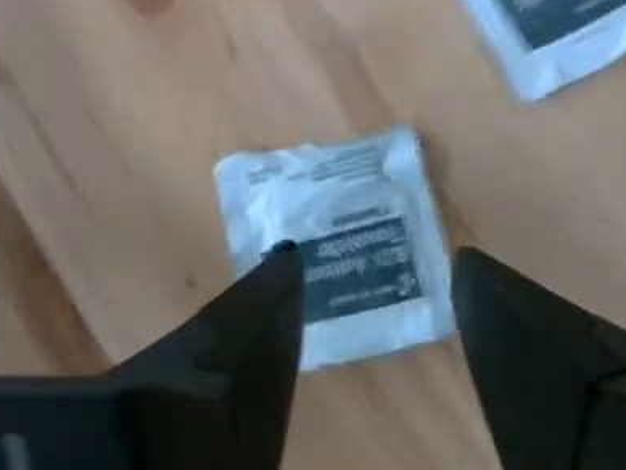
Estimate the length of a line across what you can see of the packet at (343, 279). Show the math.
True size ≈ 5.1 cm
Opposite edges: (317, 147), (359, 357)
Size in the image = √((359 − 317)² + (357 − 147)²) = 214 px
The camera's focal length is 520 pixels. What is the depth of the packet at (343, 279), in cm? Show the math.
Distance from the camera = focal length × true size ÷ size in the image = 520 × 5.1 ÷ 214 = 12.4 cm
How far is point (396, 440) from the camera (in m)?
0.13
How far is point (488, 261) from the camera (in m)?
0.10
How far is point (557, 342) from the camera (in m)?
0.07
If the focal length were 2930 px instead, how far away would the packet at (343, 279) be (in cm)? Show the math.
Distance from the camera = focal length × true size ÷ size in the image = 2930 × 5.1 ÷ 214 = 69.8 cm
